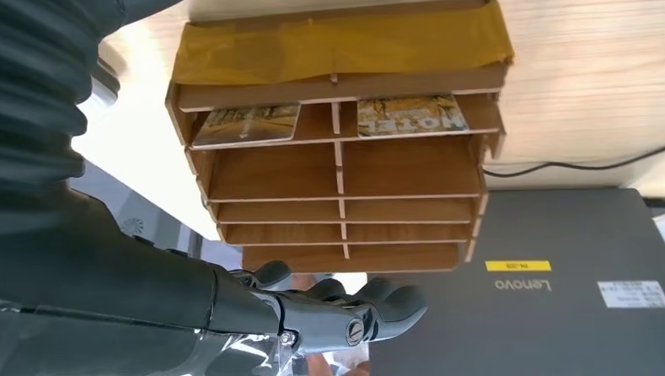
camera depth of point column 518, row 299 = 41 centimeters.
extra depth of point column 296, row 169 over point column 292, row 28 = 4 centimeters.
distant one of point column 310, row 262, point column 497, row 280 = Point column 497, row 280.
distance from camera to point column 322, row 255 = 32 centimeters.
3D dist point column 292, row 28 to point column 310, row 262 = 19 centimeters.
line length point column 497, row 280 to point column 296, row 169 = 30 centimeters.
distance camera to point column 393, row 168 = 27 centimeters.
